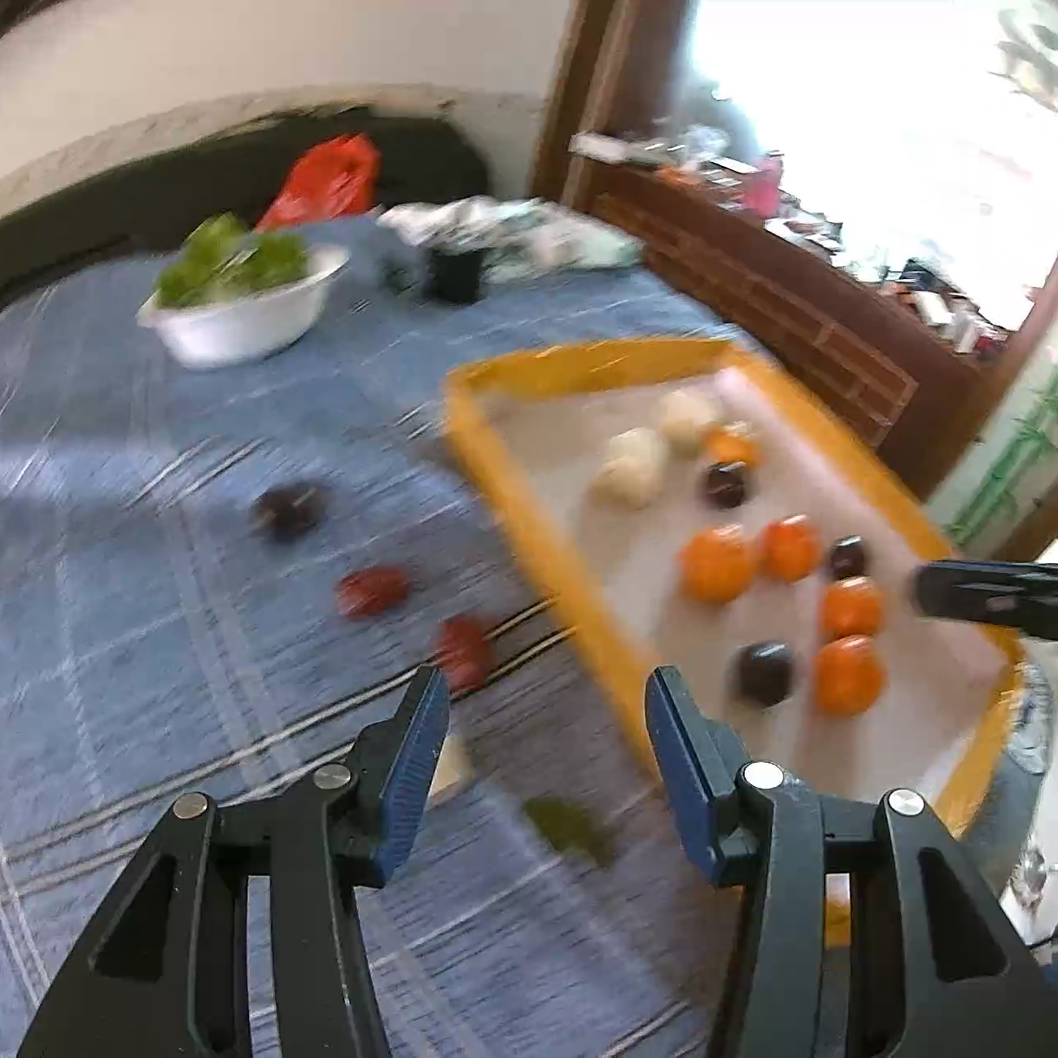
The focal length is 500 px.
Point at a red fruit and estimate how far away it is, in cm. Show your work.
Position in the image: (463, 649)
Opposite edges: (452, 616), (480, 689)
Size in pixels = √((480 − 452)² + (689 − 616)²) = 78 px
Actual size ≈ 3.0 cm
Depth = focal length × actual size / size in pixels = 500 × 3.0 / 78 = 19.2 cm
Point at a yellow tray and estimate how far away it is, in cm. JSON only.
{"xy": [518, 522], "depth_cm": 21.4}
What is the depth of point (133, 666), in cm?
15.2
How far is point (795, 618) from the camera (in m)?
0.23
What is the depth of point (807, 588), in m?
0.25
